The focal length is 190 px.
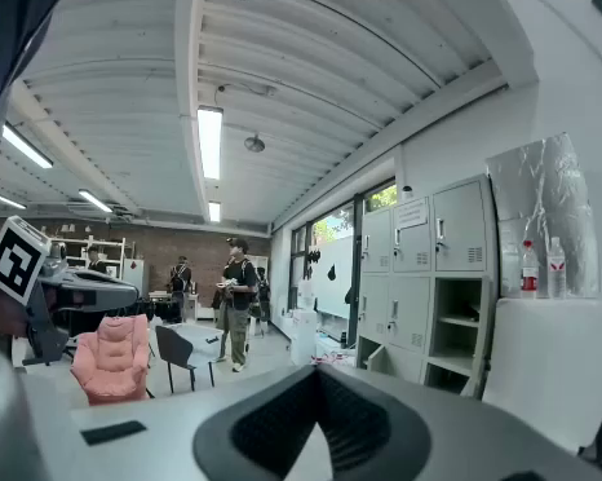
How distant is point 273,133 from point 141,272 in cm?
434.1

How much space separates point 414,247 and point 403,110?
1.423m

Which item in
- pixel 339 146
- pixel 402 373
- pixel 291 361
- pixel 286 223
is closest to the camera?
pixel 402 373

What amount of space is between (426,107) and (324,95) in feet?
2.886

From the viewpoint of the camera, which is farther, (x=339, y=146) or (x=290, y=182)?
(x=290, y=182)

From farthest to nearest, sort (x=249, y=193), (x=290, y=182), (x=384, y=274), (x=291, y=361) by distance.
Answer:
(x=249, y=193) → (x=290, y=182) → (x=291, y=361) → (x=384, y=274)

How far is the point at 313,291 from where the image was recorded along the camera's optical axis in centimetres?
280.5

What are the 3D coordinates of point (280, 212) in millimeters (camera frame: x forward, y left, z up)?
(4750, 486, 677)

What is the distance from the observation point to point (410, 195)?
1133 mm

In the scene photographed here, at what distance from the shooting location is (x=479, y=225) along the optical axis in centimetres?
67.3

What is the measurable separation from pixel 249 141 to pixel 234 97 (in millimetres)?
449

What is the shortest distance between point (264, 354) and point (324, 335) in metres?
1.083

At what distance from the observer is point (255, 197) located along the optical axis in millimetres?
3866

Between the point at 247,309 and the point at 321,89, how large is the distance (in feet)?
8.551

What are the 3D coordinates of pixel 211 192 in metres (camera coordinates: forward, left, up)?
(3.601, 1.712, 0.951)

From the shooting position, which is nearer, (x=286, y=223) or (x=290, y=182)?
(x=290, y=182)

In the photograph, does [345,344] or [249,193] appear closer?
[345,344]

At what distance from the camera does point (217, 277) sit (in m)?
4.908

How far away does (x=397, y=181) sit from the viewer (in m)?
1.721

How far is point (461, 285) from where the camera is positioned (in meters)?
0.929

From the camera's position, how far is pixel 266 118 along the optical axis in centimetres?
184.4

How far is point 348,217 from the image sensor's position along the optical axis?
9.693 ft

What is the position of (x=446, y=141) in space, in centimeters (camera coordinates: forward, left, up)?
(127.5, -113.8, 83.7)
